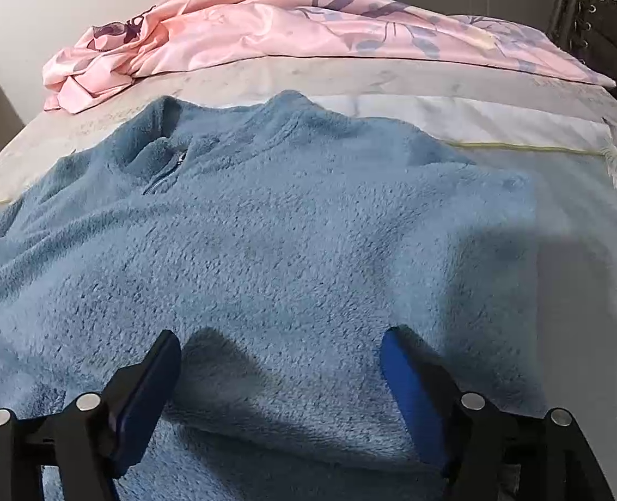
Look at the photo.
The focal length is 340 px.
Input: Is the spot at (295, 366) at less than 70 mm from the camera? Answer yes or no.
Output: no
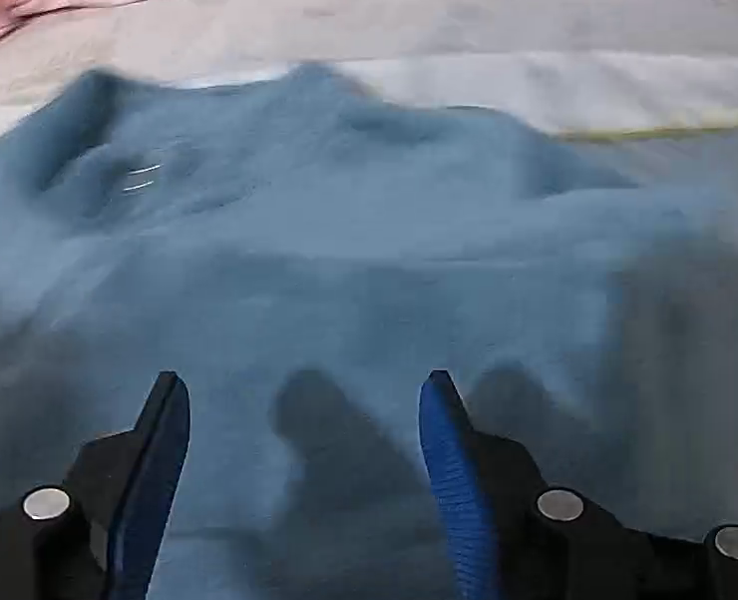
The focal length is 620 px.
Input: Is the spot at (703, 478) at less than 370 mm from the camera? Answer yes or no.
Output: yes
